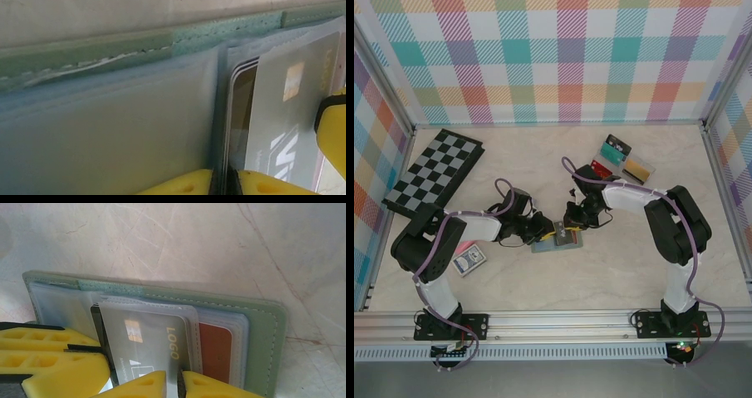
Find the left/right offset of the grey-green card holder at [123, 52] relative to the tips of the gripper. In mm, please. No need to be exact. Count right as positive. -19
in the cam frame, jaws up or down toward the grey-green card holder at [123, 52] up
